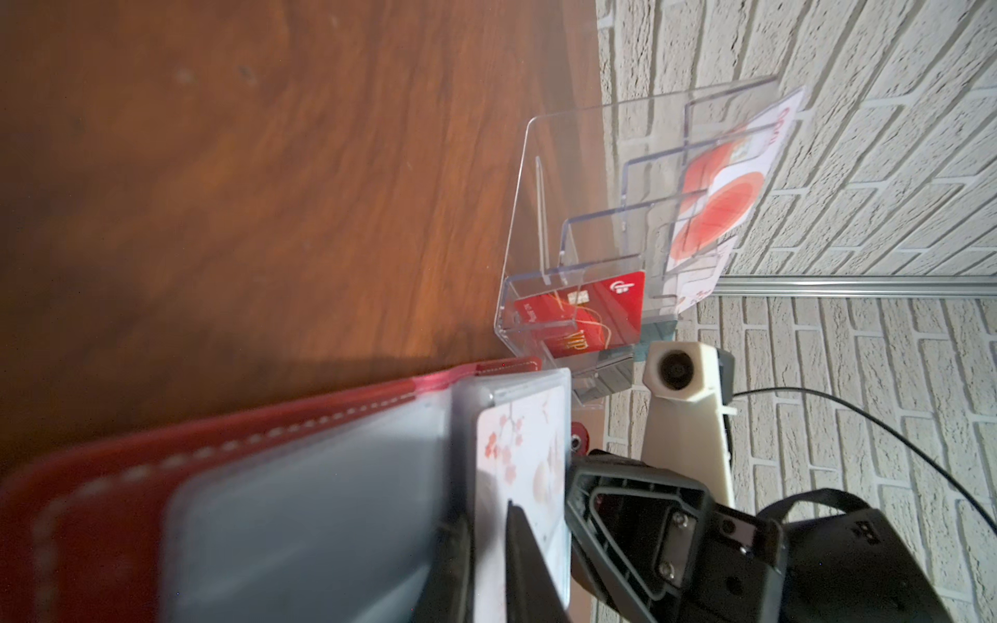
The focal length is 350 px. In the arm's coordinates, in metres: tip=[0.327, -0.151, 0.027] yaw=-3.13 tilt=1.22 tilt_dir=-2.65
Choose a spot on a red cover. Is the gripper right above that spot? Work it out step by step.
Red cover: at (107, 485)
Going straight down, the gripper lands at: (485, 525)
Offset right in the image ~ -0.067 m
Offset up in the image ~ 0.036 m
Image right, in the arm's axes = (cos(yaw), sin(yaw)) = (cos(-3.13), sin(-3.13)) = (-1.000, -0.012)
Image up, in the arm's axes = (-sin(yaw), cos(yaw)) = (0.012, -1.000)
Move = offset right * image right + offset up * image up = -0.067 * (-1.000, -0.012) + 0.036 * (0.012, -1.000) = (0.067, -0.035) m
New position = tip + move = (0.327, -0.151) + (0.067, -0.035) = (0.394, -0.186) m
Distance to move = sqrt(0.067**2 + (-0.035)**2) = 0.076 m
Lined up (within 0.02 m)? 0.076 >= 0.02, so no
